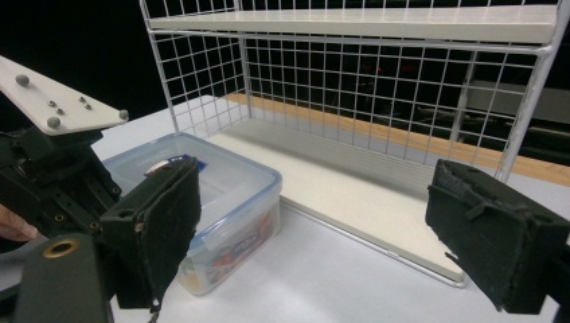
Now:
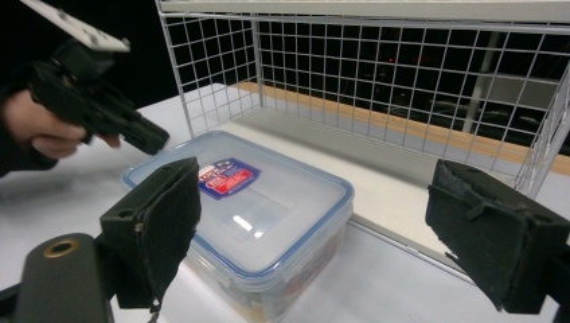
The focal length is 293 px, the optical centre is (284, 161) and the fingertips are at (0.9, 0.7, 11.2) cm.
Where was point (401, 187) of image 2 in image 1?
[382, 193]
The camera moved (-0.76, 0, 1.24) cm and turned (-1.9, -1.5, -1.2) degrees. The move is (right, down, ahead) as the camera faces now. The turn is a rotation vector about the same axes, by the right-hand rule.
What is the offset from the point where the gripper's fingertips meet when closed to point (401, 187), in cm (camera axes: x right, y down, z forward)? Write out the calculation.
Same point in image 1: (382, 193)
Lens distortion: small
Corrected for the turn = (382, 193) rotated by (1.9, 1.5, 1.2) degrees = (390, 186)
Parallax in x = 390 − 401 = -11 px
Pixels from centre = 390 − 284 = 106 px
Depth = (focal length × move right − pixels from centre × move ahead) ÷ parallax = (293 × (-0.76) − 106 × 1.24) ÷ (-11) = (-222.68 − 131.44) ÷ (-11) = -354.12 ÷ (-11) = 32.2 cm
Right of the camera = (x − centre x) × depth ÷ focal length = (401 − 284) × 32.2 ÷ 293 = 12.9 cm
Down from the camera = (y − centre y) × depth ÷ focal length = (187 − 161) × 32.2 ÷ 293 = 2.9 cm
From the fingertips = (right, down, depth) − fingertips = (12.9, 2.9, 32.2) − (0.9, 0.7, 11.2) = (12.0, 2.2, 21.0) cm
Would the fingertips close on that exact spot? no
